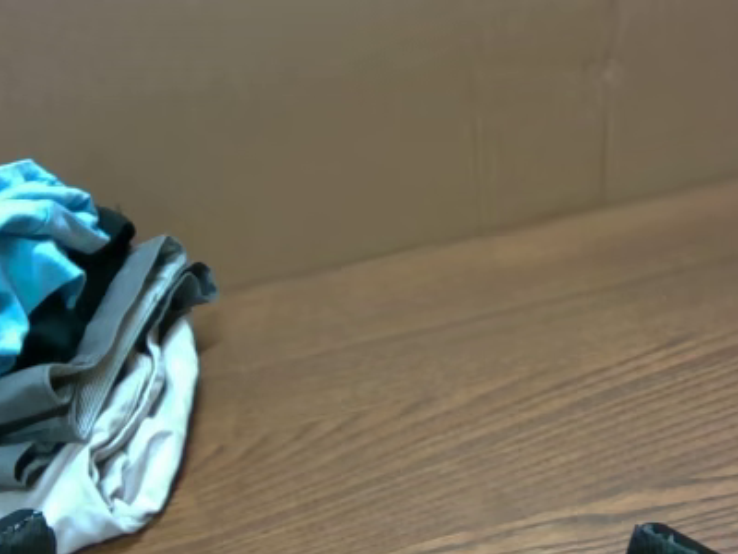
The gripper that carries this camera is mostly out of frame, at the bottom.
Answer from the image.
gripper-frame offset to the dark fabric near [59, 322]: 17.1 centimetres left / 8.0 centimetres down / 25.6 centimetres forward
